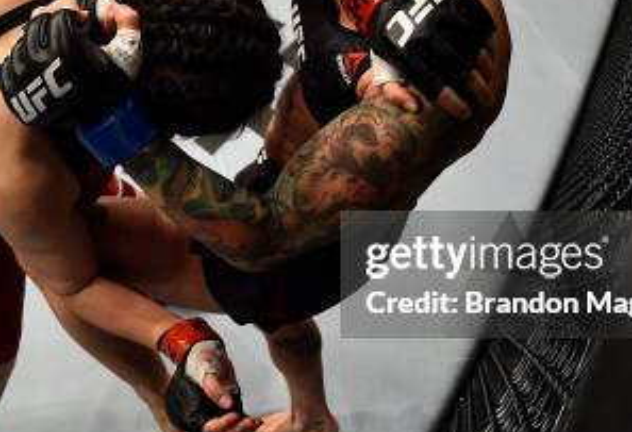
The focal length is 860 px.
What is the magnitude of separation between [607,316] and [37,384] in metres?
1.80

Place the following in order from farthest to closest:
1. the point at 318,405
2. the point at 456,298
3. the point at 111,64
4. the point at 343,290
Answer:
the point at 456,298, the point at 318,405, the point at 343,290, the point at 111,64

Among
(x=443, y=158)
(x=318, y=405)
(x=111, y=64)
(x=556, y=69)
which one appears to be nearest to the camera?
(x=111, y=64)

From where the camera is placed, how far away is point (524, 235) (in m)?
2.63

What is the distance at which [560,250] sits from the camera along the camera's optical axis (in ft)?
7.67

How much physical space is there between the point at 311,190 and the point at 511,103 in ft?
6.79

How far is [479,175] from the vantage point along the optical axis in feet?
9.35

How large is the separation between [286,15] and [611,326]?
302 centimetres

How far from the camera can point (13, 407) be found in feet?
7.15

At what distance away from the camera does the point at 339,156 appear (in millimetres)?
1189

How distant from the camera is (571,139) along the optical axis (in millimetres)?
3024

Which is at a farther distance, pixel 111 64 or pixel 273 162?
pixel 273 162

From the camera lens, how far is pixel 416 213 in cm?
257

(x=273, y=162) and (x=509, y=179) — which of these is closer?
(x=273, y=162)

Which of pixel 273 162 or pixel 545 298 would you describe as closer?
pixel 273 162

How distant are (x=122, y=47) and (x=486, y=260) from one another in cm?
173

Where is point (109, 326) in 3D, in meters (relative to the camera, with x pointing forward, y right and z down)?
(1.47, -0.35, 0.19)

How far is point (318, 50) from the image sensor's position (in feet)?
5.06

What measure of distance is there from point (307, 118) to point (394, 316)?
1.12 metres

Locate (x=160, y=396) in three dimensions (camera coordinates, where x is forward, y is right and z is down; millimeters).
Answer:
(1980, -354, 408)

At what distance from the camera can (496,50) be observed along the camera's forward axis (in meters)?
1.33

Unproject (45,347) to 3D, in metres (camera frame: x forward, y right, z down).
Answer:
(2.31, -0.73, 0.36)

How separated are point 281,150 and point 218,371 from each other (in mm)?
548
